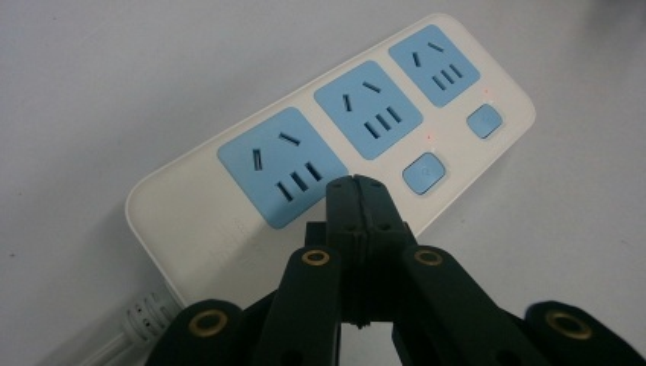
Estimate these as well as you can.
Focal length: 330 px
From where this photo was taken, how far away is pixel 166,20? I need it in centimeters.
15.7 centimeters
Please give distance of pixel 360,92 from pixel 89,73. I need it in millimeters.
116 millimeters
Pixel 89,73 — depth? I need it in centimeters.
14.1 centimeters
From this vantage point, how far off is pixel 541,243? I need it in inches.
6.5 inches
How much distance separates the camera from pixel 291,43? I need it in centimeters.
16.9 centimeters
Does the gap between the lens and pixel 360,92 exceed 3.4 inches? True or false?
true
